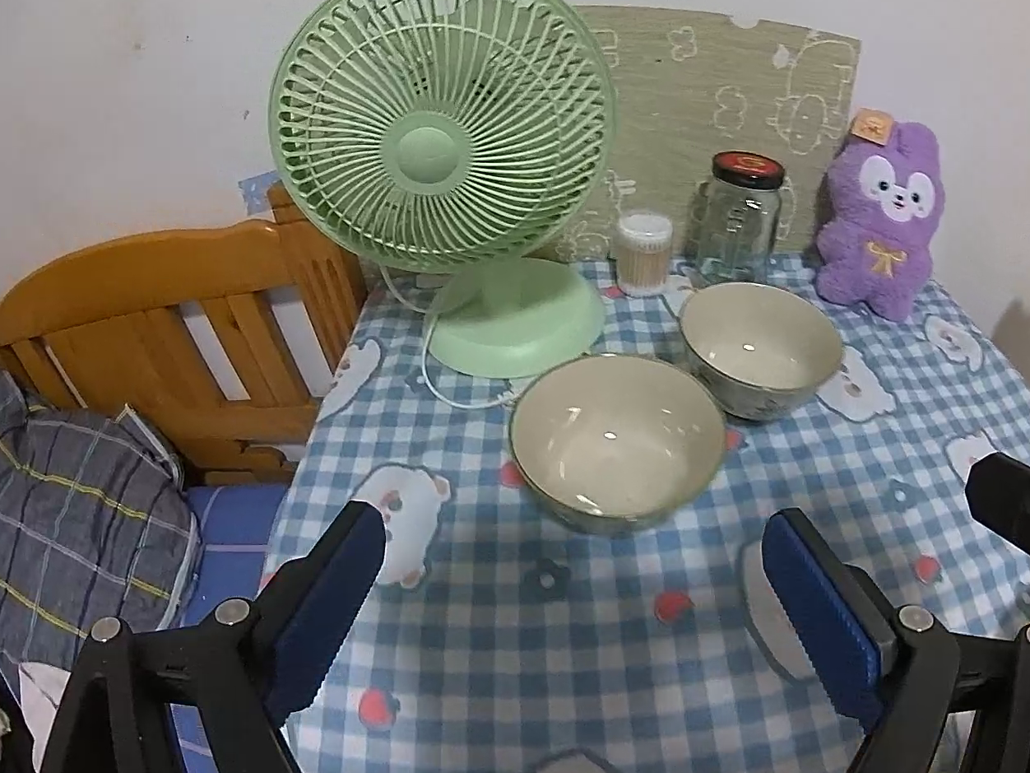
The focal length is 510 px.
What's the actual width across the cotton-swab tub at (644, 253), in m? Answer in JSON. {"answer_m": 0.059}
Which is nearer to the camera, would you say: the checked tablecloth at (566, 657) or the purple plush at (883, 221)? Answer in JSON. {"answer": "checked tablecloth"}
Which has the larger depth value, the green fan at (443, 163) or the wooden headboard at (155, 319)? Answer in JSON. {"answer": "wooden headboard"}
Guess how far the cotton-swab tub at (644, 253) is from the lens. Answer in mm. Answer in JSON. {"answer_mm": 473}
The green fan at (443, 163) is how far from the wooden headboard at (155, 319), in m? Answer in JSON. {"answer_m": 0.578}
